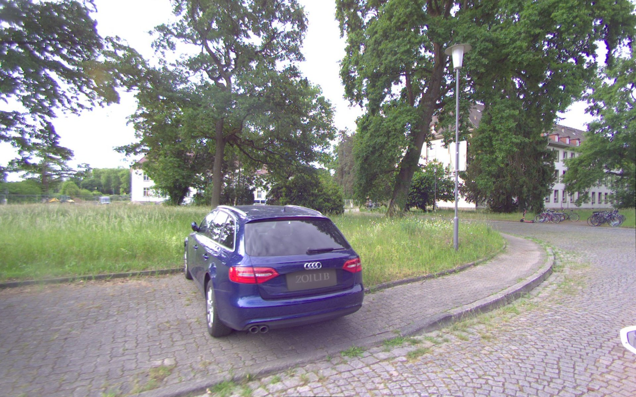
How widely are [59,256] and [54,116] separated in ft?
73.5

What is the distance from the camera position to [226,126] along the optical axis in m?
23.4

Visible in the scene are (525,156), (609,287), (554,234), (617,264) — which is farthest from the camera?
(525,156)

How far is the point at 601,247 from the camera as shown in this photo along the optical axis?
11.4 meters

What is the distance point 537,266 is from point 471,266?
5.35 ft

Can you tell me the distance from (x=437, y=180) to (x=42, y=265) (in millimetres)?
39568

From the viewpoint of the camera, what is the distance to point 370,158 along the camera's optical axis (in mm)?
19704

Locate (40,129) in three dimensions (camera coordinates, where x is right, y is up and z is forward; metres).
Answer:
(-18.63, 4.56, 21.68)

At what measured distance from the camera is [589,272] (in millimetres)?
7347

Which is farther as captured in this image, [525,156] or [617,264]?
[525,156]

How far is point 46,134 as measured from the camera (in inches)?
887

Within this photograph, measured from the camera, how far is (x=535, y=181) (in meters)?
33.3

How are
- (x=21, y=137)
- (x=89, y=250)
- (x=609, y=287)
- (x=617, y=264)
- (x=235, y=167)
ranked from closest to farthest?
(x=609, y=287)
(x=89, y=250)
(x=617, y=264)
(x=21, y=137)
(x=235, y=167)

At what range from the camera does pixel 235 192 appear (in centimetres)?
4457

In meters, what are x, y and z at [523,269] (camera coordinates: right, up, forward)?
(4.50, -1.46, 7.23)

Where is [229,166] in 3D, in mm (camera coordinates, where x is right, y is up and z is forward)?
(-12070, 4427, 43431)

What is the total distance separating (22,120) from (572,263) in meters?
31.4

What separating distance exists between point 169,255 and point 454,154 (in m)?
7.41

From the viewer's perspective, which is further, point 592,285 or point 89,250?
point 89,250

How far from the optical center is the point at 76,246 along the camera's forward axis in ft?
21.6

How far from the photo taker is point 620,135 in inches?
1450

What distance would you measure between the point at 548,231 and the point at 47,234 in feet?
68.2

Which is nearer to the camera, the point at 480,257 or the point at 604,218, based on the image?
the point at 480,257
